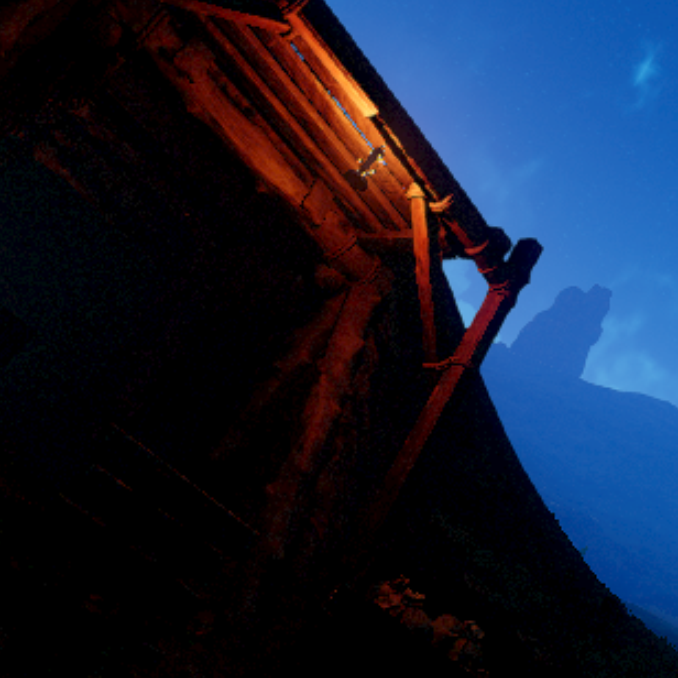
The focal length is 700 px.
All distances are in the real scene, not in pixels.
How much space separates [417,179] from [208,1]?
2382 millimetres

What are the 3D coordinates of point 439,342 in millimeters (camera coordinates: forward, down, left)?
(6970, 15, -1016)

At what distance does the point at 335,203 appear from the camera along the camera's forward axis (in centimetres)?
887

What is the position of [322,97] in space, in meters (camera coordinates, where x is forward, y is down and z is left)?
(6.94, -2.45, 0.15)

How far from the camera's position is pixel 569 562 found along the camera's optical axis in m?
11.5

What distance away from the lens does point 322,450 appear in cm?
753

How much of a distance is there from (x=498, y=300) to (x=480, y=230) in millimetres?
760

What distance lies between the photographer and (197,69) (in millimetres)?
7302

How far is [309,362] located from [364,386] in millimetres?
781

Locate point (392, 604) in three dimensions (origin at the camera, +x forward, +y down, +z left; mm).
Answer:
(5436, 1936, -426)

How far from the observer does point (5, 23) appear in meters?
5.94

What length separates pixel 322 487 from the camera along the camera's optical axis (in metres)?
7.49

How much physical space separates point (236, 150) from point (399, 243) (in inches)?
84.5

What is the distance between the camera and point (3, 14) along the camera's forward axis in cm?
592

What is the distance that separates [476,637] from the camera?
5630 mm

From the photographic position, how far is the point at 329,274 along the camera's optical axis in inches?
348

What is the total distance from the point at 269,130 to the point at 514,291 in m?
3.45
